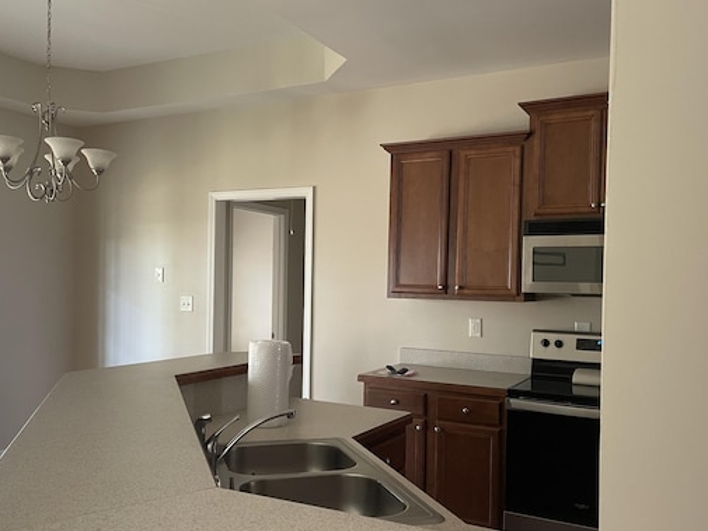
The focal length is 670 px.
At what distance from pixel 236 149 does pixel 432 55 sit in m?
1.79

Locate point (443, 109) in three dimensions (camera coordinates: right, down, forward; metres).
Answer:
(0.55, -0.96, 4.20)

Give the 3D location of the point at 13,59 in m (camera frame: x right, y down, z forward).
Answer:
(-2.44, -1.47, 4.82)

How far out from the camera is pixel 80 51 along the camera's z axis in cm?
466

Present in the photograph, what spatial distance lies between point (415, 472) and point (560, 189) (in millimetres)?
1688

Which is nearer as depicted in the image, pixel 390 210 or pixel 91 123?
pixel 390 210

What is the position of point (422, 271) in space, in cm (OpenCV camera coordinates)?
(40, 3, 393)

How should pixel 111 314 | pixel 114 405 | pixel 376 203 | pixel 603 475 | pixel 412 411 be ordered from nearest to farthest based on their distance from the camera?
pixel 603 475 < pixel 114 405 < pixel 412 411 < pixel 376 203 < pixel 111 314

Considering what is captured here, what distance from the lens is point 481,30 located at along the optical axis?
3413 millimetres

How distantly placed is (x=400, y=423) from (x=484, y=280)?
127 cm

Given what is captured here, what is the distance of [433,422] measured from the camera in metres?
3.62

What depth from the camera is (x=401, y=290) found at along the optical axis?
4001 mm

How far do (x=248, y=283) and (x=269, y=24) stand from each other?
9.30 feet

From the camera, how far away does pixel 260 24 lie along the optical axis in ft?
13.5

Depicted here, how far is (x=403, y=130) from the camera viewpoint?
4.31 m

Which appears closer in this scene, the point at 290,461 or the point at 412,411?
the point at 290,461

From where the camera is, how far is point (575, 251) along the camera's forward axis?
11.2 feet

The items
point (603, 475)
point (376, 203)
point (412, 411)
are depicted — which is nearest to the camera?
point (603, 475)

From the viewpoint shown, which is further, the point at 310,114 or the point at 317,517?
the point at 310,114

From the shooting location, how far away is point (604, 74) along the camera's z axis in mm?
3748

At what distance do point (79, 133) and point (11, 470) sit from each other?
15.4ft

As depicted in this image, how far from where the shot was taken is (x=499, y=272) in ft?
12.1

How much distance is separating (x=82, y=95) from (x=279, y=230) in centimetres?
203
